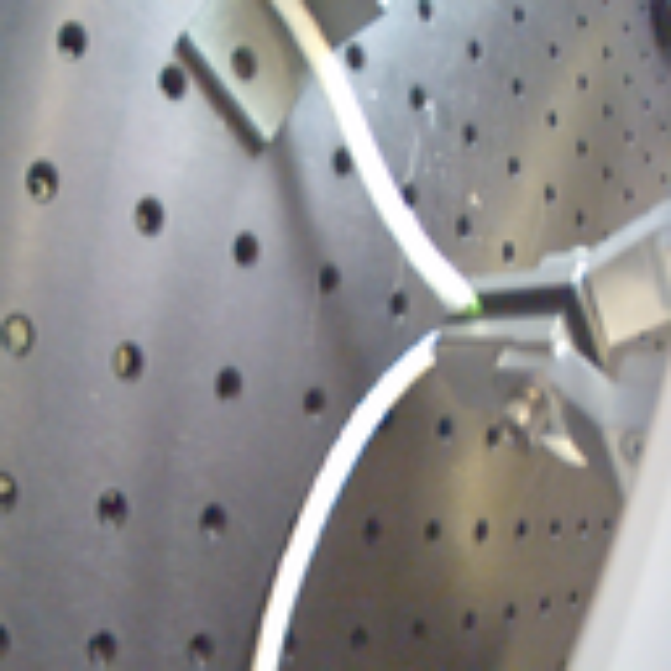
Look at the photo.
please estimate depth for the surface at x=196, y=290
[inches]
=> That's 4.8 in.
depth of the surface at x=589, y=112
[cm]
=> The camera is 22.5 cm from the surface at x=589, y=112.
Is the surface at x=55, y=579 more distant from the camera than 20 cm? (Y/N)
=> N
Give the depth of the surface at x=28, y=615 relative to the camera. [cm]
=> About 9.7 cm.
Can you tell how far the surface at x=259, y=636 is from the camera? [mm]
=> 130 mm or so.
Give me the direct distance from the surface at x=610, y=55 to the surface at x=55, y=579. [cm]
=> Roughly 28.2 cm.
